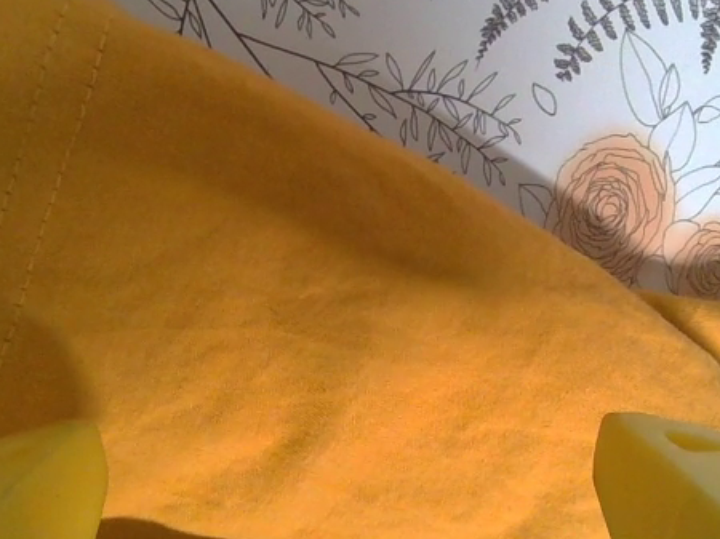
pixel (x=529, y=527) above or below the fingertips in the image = below
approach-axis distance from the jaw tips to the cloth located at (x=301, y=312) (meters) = 0.025
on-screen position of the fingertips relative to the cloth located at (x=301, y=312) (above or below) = below
